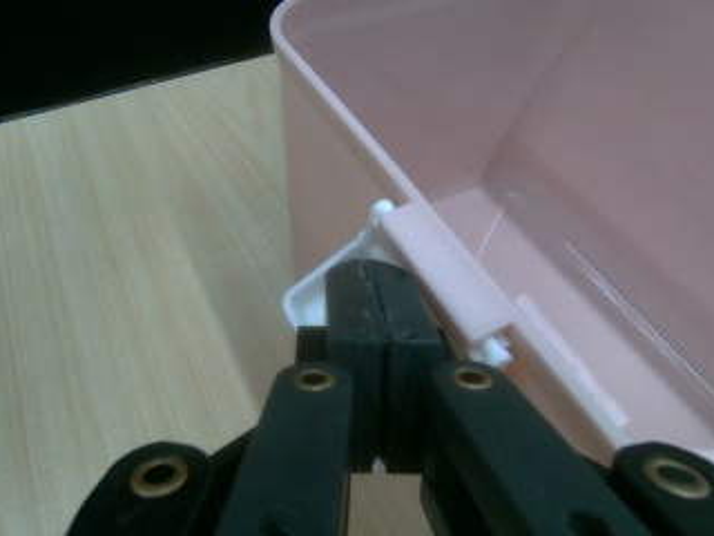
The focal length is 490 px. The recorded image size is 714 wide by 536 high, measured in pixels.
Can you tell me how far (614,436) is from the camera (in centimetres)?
6.5

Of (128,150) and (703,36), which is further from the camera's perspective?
(128,150)

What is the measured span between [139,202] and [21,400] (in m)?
0.114

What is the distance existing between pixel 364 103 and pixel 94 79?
256mm

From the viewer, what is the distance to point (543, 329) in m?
0.235

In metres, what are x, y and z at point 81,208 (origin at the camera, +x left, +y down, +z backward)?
(0.148, -0.032, -0.250)

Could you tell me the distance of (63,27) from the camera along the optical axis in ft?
1.047

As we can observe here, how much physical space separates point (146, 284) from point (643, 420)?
0.231 metres

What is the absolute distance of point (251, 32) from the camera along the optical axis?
38.7 centimetres

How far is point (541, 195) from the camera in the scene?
27.9 cm

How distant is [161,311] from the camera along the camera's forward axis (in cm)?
22.1

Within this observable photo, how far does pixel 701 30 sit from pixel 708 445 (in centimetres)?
16.4

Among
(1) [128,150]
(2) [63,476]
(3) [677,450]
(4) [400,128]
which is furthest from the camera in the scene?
(1) [128,150]

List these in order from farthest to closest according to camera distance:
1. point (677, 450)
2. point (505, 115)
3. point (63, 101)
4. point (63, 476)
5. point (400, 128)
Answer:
1. point (63, 101)
2. point (505, 115)
3. point (400, 128)
4. point (63, 476)
5. point (677, 450)

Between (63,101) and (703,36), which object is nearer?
(703,36)

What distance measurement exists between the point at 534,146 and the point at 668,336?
0.373ft

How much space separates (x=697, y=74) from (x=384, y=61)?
0.120 metres

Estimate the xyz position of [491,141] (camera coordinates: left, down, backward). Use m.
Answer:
(-0.072, -0.068, -0.267)

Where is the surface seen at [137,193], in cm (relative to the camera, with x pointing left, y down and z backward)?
(12.2, -4.1, -26.0)

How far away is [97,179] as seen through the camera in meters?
0.262

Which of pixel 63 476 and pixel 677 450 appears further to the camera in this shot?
pixel 63 476

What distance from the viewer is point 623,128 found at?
0.746ft

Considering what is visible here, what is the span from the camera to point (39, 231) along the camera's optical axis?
23.9 cm
